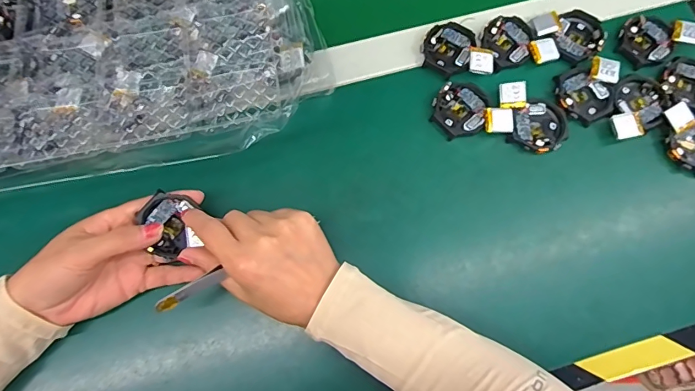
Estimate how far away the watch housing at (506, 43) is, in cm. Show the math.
Opposite edges: (500, 15), (500, 70)
Actual size ≈ 5.0 cm
Size in pixels = 70 - 15 = 55 px
Focal length ≈ 440 px
Depth = focal length * actual size / size in pixels = 440 * 5.0 / 55 = 40.0 cm
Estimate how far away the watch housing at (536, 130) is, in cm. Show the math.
Opposite edges: (507, 136), (567, 136)
Actual size ≈ 5.3 cm
Size in pixels = 567 - 507 = 60 px
Depth = focal length * actual size / size in pixels = 440 * 5.3 / 60 = 38.9 cm
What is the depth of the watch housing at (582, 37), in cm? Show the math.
Opposite edges: (574, 9), (574, 65)
Actual size ≈ 5.2 cm
Size in pixels = 65 - 9 = 56 px
Depth = focal length * actual size / size in pixels = 440 * 5.2 / 56 = 40.9 cm
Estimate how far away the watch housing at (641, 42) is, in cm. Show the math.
Opposite edges: (617, 43), (674, 43)
Actual size ≈ 5.2 cm
Size in pixels = 674 - 617 = 57 px
Depth = focal length * actual size / size in pixels = 440 * 5.2 / 57 = 40.1 cm
